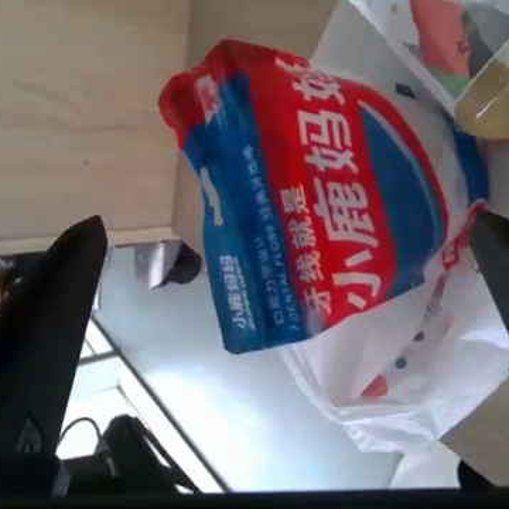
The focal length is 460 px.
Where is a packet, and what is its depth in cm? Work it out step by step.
Position in the image: (289, 171)
Edges: (300, 57), (368, 309)
Size in the image = √((368 - 300)² + (309 - 57)²) = 261 px
Physical size ≈ 12.6 cm
Depth = focal length · physical size / size in the image = 460 · 12.6 / 261 = 22.2 cm
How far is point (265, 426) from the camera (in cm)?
167.6
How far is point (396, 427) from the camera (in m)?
0.232
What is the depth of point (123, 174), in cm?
51.8
